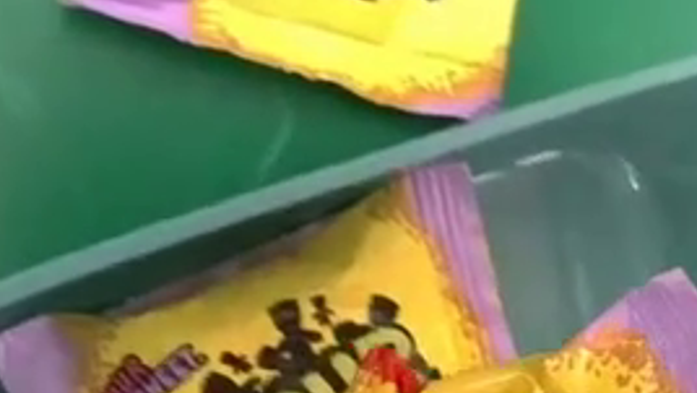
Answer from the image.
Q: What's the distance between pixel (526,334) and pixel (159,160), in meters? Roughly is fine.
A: 0.08
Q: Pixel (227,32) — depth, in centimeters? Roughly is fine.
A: 15
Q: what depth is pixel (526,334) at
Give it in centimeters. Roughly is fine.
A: 17
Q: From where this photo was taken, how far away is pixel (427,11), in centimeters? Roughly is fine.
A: 16
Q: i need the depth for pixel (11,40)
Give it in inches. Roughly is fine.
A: 6
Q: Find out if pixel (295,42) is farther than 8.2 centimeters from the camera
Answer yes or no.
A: Yes.
